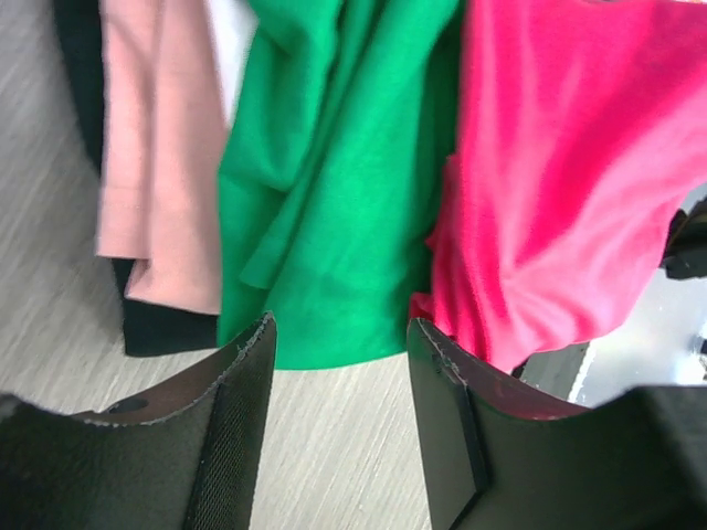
Query: How far away does the point at <465, 209> sit from the point where this was shot? I need it in centimetres. Leave out the unit.
Result: 16.6
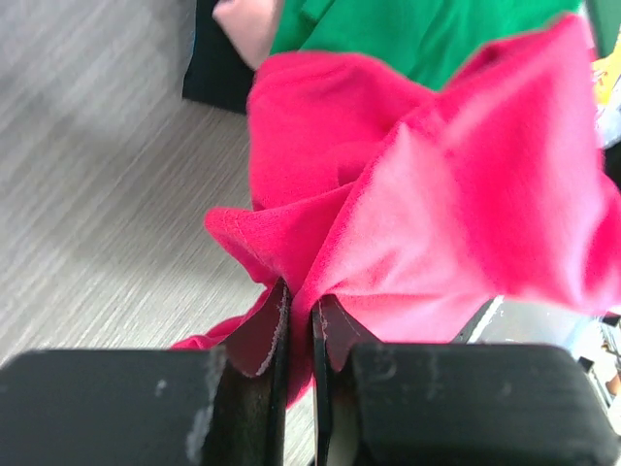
Query: How far away does the point at <396, 312> sit from the point where this was shot? I need it in centimetres. Leave out the unit.
Result: 15.6
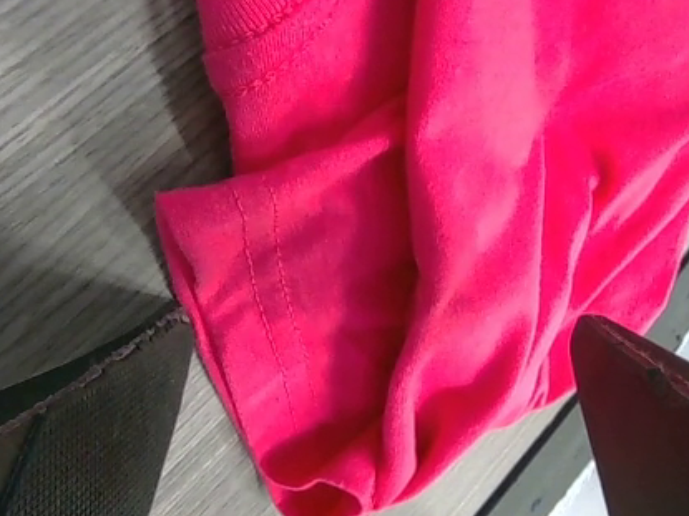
Query: How far away does the point at <384, 52> sit from the point where this was shot? I need it in centimetres. Leave out the unit.
Result: 13.6
